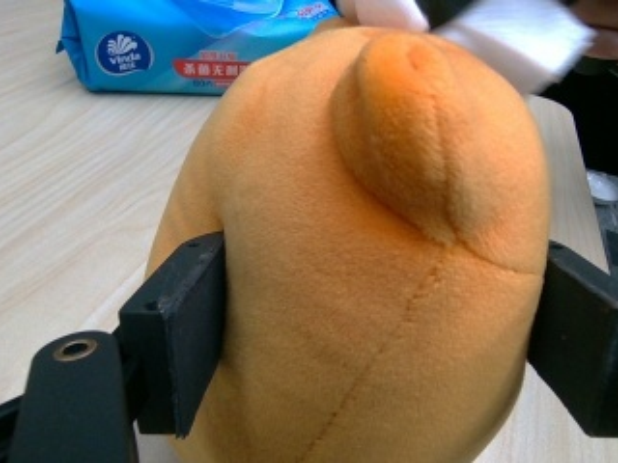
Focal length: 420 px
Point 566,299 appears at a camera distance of 7.5 cm.
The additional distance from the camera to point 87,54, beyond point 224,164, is 19.8 cm.
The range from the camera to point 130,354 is 6.7 cm.
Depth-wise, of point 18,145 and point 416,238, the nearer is point 416,238.
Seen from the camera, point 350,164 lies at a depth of 6.9 cm.
